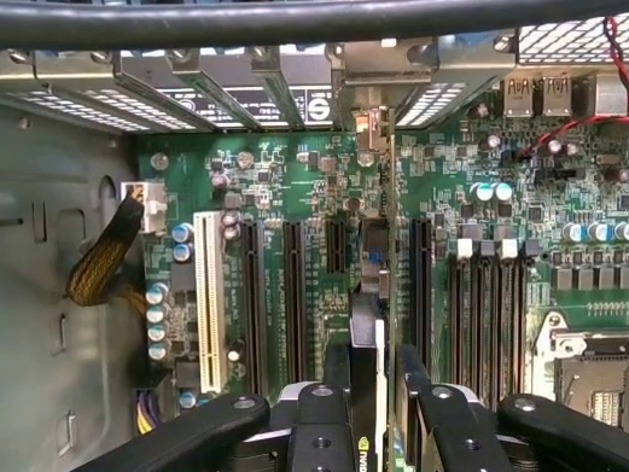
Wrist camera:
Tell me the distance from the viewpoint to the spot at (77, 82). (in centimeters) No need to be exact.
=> 13
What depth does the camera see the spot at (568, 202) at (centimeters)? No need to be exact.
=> 23
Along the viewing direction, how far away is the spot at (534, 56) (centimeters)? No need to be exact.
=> 17
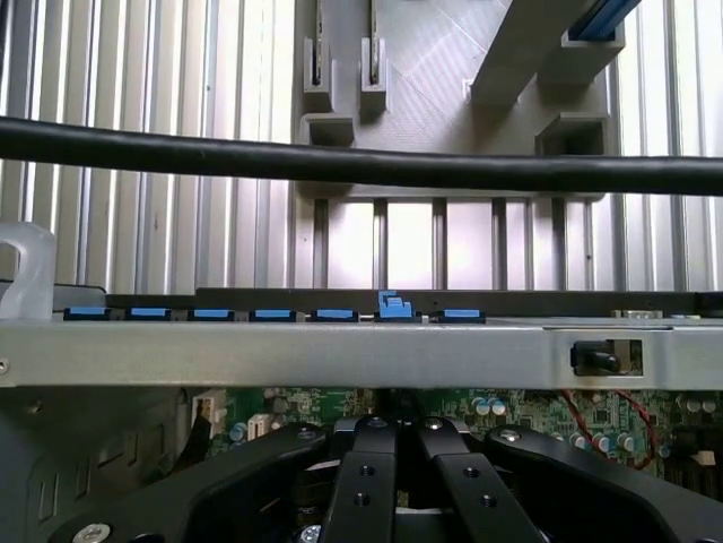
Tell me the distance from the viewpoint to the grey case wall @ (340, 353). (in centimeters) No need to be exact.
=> 12
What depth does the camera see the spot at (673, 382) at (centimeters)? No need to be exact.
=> 12
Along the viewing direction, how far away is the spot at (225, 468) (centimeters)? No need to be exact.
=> 9
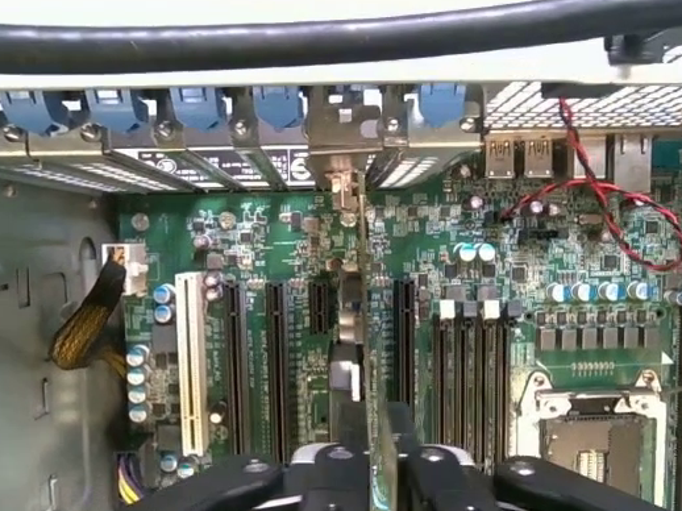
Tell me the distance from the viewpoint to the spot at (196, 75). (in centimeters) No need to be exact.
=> 10
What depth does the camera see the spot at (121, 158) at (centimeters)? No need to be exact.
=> 15
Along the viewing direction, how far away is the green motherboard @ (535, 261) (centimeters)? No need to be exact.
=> 25
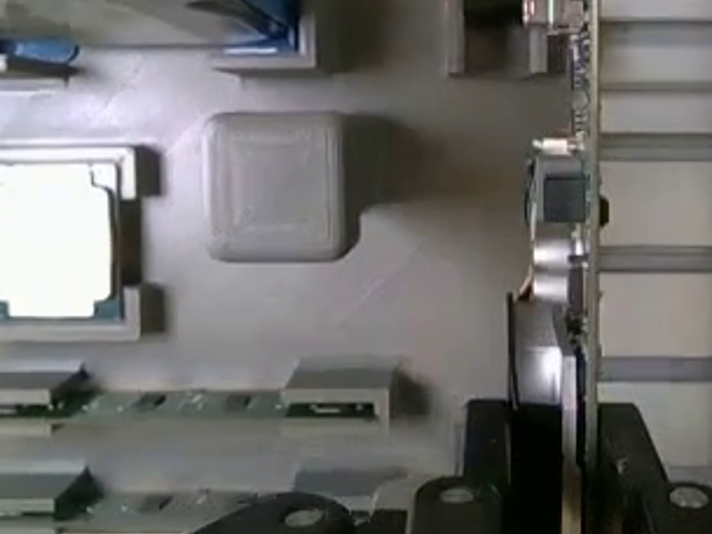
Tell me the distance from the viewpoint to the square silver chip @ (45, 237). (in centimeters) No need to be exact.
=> 32
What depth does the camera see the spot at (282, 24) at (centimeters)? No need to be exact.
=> 27
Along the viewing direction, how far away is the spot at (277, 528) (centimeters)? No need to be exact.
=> 10
